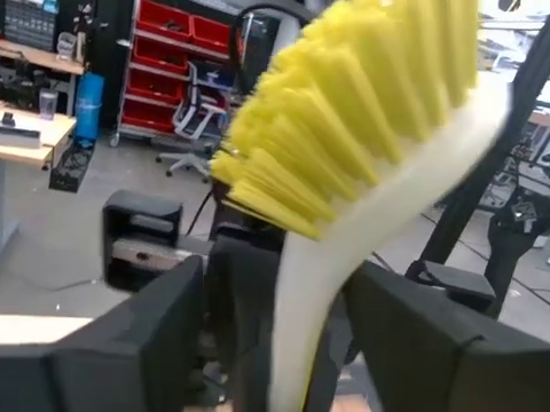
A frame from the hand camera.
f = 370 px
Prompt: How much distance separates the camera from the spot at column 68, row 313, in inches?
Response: 70.8 in.

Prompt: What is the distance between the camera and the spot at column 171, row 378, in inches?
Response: 2.8 in.

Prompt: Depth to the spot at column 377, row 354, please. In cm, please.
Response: 8.7 cm.

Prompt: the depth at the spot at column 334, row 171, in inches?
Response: 3.1 in.

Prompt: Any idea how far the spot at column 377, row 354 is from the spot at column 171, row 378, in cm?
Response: 4.7 cm.

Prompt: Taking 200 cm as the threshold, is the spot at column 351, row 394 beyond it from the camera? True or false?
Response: False.

